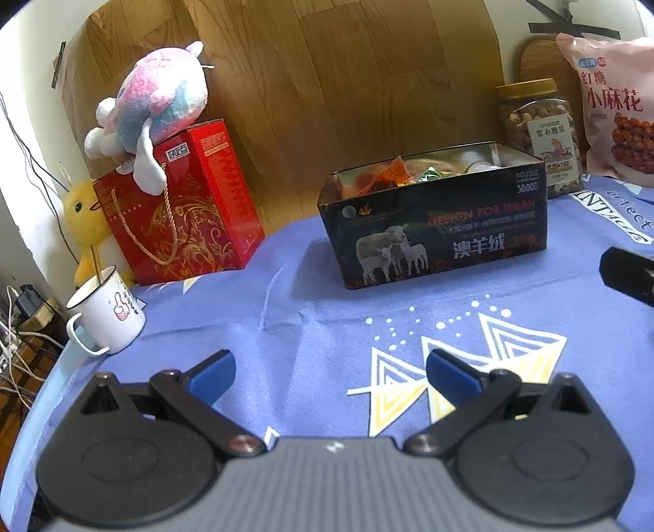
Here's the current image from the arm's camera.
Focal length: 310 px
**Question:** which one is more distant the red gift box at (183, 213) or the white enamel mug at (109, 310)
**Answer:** the red gift box

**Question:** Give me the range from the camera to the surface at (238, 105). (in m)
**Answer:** 0.388 m

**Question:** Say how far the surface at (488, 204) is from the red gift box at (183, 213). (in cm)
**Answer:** 35.4 cm

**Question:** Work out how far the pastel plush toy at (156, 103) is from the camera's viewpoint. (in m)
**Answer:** 0.255 m

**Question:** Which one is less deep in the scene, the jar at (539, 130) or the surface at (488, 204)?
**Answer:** the surface at (488, 204)

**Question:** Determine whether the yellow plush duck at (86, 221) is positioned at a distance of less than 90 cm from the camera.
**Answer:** yes

